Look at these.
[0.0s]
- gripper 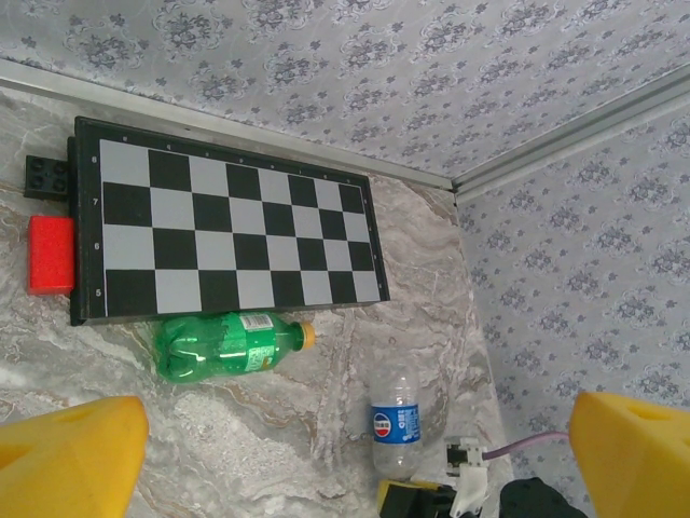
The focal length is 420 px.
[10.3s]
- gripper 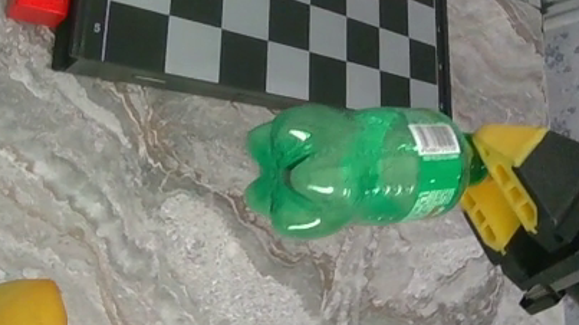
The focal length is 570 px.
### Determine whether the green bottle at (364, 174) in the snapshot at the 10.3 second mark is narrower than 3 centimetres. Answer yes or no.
no

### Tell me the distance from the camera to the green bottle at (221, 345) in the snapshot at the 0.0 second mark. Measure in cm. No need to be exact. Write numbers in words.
thirty-eight centimetres

